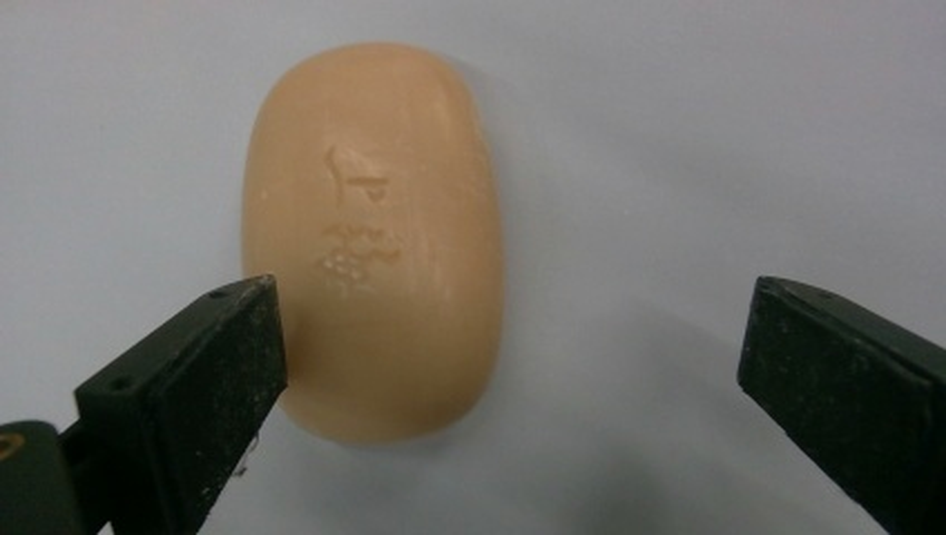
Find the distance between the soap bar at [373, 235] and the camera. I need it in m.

0.097

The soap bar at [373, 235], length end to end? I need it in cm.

8.5

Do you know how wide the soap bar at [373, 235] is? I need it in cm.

5.5

